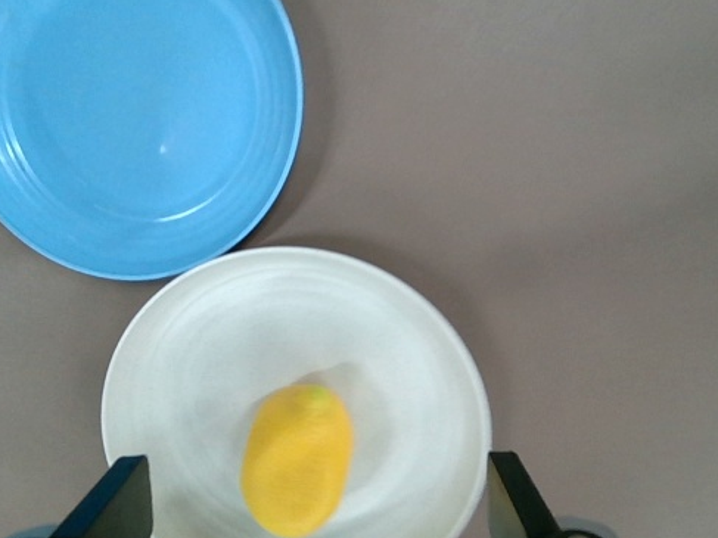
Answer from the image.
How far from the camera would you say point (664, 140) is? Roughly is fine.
12 in
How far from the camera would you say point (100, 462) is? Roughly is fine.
15 in
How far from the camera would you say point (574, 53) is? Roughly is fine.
12 in
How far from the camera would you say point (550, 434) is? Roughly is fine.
14 in
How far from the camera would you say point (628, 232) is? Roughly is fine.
13 in
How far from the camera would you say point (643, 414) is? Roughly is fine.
13 in
